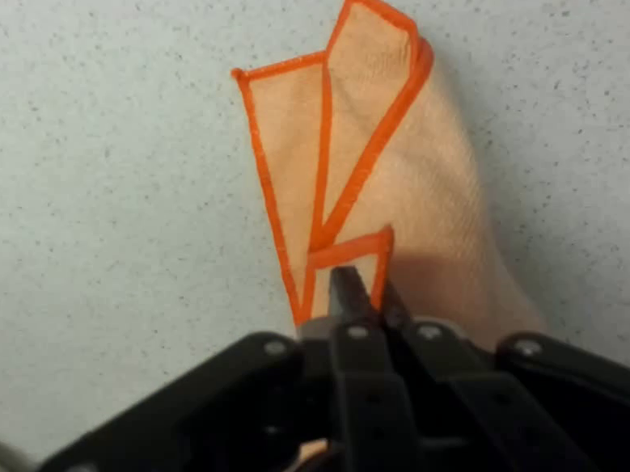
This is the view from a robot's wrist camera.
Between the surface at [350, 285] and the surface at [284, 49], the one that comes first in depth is the surface at [350, 285].
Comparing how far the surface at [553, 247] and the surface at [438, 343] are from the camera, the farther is the surface at [553, 247].
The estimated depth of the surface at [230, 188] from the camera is 322mm.
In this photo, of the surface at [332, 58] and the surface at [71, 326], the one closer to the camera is the surface at [332, 58].
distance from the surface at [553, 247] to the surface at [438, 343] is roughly 201mm
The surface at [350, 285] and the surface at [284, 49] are 178mm apart.
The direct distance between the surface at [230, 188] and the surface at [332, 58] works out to 88mm.
